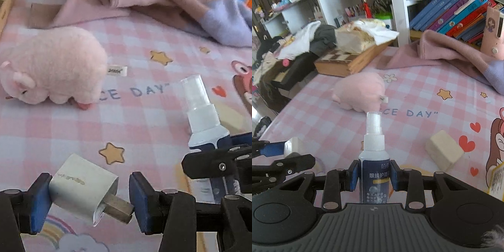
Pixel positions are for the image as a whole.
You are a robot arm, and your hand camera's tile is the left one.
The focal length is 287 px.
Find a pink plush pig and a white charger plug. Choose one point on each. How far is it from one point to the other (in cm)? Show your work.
Pink plush pig: at (54, 68), depth ≈ 26.3 cm
White charger plug: at (83, 192), depth ≈ 12.9 cm
Difference across the image ≈ 8.3 cm
Depth difference = 26.3 − 12.9 = 13.4 cm
Distance = √(difference across the image² + depth difference²) = √(8.3² + 13.4²) = 15.8 cm
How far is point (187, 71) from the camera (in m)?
0.402
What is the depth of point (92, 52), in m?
0.276
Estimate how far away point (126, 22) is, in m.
0.466
